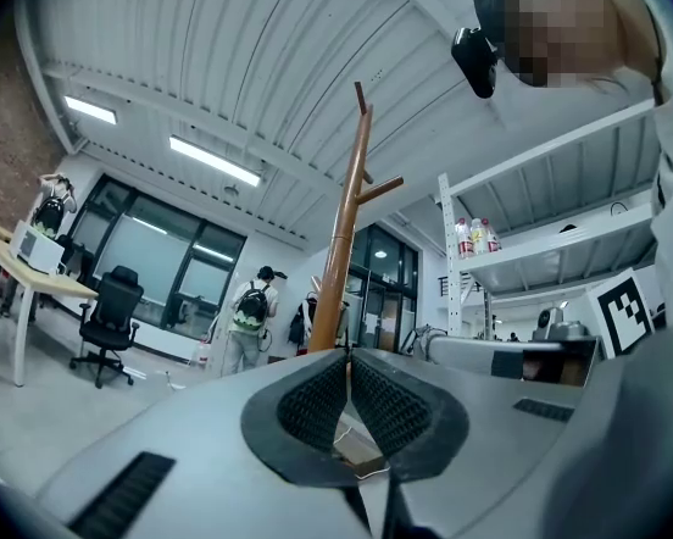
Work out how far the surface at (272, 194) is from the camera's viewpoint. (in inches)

106.8 in.

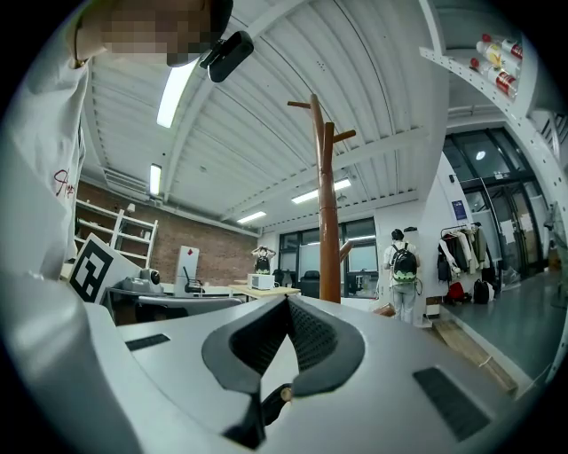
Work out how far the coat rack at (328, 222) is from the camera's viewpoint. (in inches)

8.4 in.

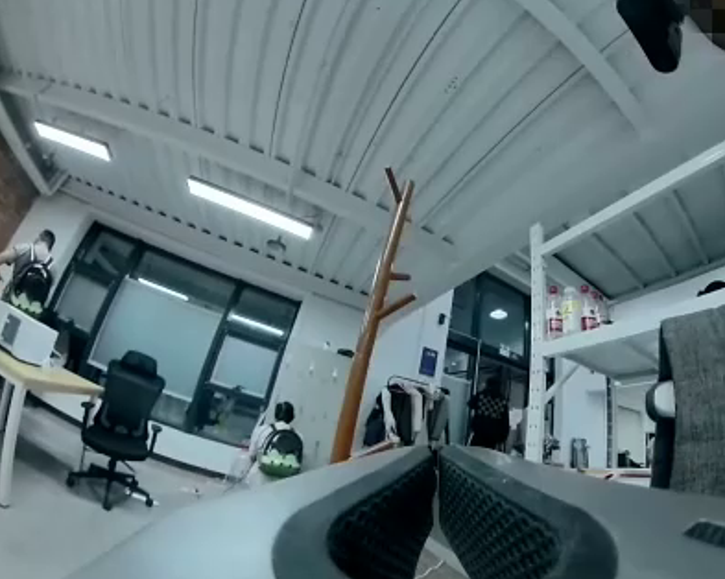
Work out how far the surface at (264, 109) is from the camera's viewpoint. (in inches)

75.7 in.

